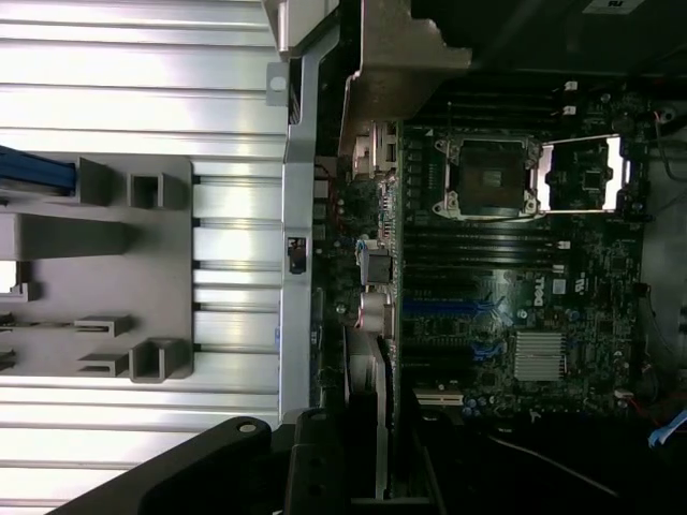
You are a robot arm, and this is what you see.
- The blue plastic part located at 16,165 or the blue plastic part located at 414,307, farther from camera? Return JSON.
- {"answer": "blue plastic part located at 414,307"}
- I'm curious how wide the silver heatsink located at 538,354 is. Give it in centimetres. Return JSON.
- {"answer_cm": 4.2}
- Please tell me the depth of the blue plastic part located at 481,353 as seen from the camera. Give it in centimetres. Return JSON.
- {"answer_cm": 38.0}
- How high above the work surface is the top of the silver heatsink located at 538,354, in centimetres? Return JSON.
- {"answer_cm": 2.1}
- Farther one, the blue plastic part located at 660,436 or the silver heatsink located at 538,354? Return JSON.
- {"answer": "silver heatsink"}
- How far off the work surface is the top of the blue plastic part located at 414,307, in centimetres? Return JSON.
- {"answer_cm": 1.7}
